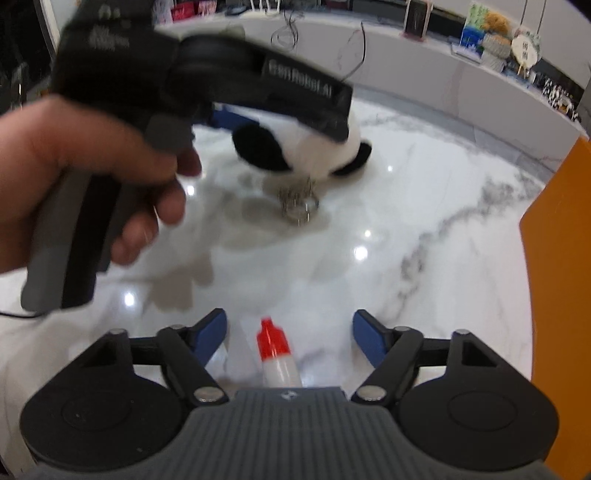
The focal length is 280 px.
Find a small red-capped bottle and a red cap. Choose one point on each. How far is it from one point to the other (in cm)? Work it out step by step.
Small red-capped bottle: at (280, 370), depth ≈ 13.9 cm
Red cap: at (272, 340), depth ≈ 15.0 cm
Gap in the image plane ≈ 1.4 cm
Depth gap = 15.0 - 13.9 = 1.1 cm
Distance = √(gap in the image plane² + depth gap²) = √(1.4² + 1.1²) = 1.8 cm
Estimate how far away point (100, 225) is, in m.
0.106
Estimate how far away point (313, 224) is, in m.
0.207
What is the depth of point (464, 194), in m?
0.226
